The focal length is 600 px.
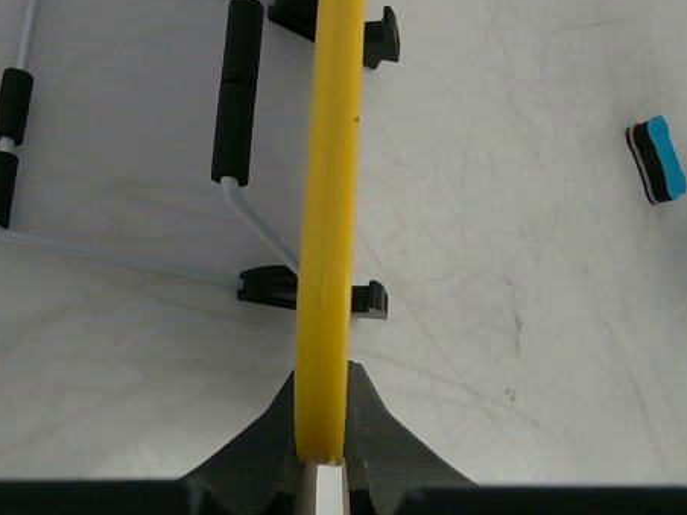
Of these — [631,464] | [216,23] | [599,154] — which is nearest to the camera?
[216,23]

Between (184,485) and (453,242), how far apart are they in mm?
335

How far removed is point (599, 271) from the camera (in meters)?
0.45

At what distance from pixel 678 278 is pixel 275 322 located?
16.32 inches

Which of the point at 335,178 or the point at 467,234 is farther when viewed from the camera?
the point at 467,234

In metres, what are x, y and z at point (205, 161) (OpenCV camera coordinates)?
(-0.062, -0.043, 0.271)

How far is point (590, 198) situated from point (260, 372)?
317mm

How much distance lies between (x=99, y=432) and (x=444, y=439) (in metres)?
0.18

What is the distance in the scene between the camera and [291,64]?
0.31 meters

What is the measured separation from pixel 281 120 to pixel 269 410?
217 millimetres

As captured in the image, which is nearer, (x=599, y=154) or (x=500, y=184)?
(x=500, y=184)

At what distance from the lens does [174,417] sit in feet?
0.78

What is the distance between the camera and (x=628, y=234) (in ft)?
1.60

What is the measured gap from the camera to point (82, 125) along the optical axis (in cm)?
24.2

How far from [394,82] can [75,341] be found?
0.752 ft

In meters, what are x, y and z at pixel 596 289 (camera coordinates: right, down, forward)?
(0.188, 0.024, 0.444)

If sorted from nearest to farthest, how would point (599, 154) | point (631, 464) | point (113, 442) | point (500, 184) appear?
point (113, 442)
point (500, 184)
point (631, 464)
point (599, 154)

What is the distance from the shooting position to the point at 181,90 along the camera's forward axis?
27.1 centimetres

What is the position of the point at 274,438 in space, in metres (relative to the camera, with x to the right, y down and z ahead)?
(-0.011, 0.029, 0.094)

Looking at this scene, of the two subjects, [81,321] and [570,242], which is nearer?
[81,321]

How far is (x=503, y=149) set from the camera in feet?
1.34

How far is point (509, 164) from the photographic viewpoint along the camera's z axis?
0.41 meters

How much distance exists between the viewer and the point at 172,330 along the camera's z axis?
0.25m
